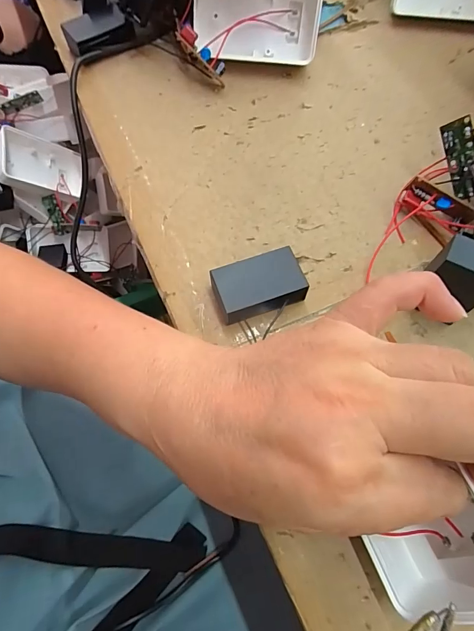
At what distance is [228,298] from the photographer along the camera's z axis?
0.651ft

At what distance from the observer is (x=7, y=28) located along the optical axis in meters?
0.595

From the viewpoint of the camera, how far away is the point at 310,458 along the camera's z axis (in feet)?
0.338

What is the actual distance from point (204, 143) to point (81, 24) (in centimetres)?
14.4

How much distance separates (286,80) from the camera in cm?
29.4

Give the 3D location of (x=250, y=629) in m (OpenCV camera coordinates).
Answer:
(0.012, 0.276, 0.316)

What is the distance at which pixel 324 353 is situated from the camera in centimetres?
12.8

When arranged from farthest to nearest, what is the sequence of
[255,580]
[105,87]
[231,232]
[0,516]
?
[255,580] → [105,87] → [0,516] → [231,232]

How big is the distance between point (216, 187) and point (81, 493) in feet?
0.989

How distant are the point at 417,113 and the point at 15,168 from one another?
1.321 ft

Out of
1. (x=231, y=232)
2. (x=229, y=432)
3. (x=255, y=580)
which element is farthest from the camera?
(x=255, y=580)

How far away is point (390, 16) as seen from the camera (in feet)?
1.067

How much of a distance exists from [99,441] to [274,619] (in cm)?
22.6

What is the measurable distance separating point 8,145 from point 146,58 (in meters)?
0.204

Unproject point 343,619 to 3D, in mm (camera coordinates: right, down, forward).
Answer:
(47, 134, 158)

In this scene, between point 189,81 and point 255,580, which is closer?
point 189,81

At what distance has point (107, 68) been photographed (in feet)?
0.997

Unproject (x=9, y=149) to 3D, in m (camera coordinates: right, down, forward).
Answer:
(-0.249, -0.181, 0.411)

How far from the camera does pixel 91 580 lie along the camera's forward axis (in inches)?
12.01

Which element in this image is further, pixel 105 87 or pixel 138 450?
pixel 138 450

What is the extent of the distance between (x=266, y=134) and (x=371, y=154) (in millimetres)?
76

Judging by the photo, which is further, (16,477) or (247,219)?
(16,477)

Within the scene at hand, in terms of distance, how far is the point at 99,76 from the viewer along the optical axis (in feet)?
0.988
